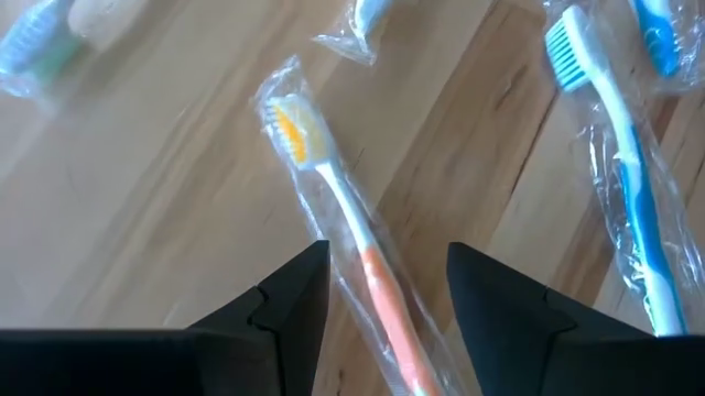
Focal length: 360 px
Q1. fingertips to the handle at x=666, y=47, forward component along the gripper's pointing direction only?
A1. 6.2 centimetres

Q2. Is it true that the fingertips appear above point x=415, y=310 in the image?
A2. yes

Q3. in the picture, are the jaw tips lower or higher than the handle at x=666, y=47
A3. lower

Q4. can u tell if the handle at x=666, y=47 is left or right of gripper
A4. right

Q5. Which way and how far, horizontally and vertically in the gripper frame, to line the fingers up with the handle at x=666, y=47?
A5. 11.9 centimetres to the right and 6.5 centimetres up

